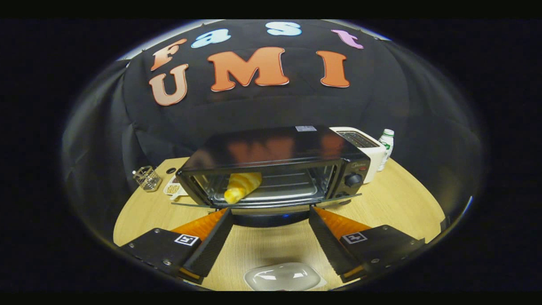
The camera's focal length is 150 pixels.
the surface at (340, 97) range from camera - 671 mm.
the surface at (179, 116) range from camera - 711 mm.
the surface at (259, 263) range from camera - 200 mm.
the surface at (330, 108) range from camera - 711 mm.
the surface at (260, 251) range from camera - 228 mm.
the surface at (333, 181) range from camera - 247 mm.
